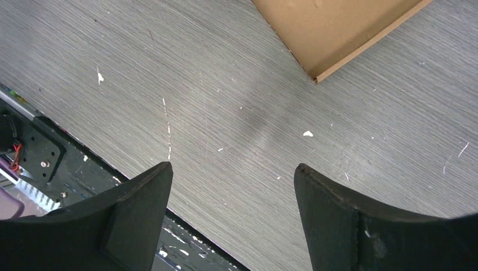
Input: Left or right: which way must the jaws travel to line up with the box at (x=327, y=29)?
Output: right
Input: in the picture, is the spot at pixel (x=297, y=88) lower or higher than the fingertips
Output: higher
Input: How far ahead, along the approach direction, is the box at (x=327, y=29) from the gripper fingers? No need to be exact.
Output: 17 centimetres
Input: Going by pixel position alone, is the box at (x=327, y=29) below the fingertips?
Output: no
